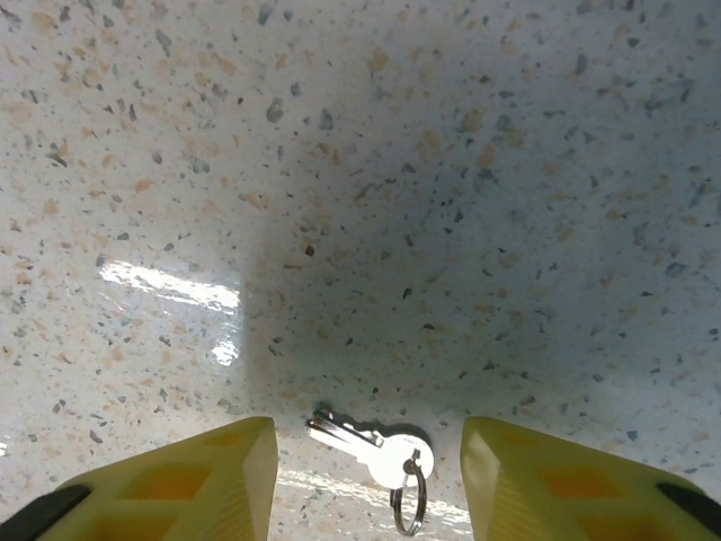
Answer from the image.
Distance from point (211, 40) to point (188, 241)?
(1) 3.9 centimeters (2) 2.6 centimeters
1
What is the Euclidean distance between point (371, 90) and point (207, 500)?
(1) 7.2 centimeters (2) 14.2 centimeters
1
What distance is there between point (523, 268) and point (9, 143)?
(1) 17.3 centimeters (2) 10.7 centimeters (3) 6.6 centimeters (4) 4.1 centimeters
2
